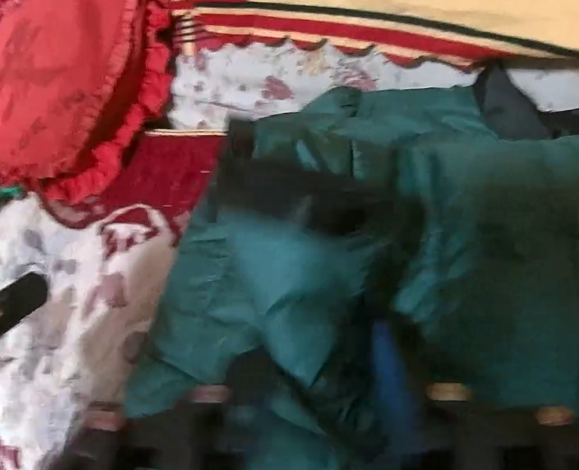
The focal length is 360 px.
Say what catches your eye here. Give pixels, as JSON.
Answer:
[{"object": "dark green puffer jacket", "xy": [578, 241]}, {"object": "black cuff", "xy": [295, 195]}]

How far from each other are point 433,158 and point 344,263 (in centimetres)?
7.2

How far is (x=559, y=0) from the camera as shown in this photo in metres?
0.135

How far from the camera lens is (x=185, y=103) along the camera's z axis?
0.364 metres

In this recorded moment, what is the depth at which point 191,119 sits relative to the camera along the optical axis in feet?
1.230

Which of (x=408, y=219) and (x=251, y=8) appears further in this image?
(x=251, y=8)

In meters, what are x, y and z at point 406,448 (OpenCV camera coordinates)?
(0.023, 0.043, 0.060)

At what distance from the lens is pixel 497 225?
123 millimetres

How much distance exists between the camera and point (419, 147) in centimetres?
15.9

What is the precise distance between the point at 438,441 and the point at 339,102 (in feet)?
0.723

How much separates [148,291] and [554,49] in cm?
32.3

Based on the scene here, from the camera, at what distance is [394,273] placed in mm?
130

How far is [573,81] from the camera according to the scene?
161 millimetres

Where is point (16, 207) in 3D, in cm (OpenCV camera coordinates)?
(-37.2, -3.6, 37.8)

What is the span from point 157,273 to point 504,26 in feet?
0.991

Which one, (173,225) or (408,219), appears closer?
(408,219)

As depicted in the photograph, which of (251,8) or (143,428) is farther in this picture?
(251,8)

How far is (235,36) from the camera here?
27.6 centimetres
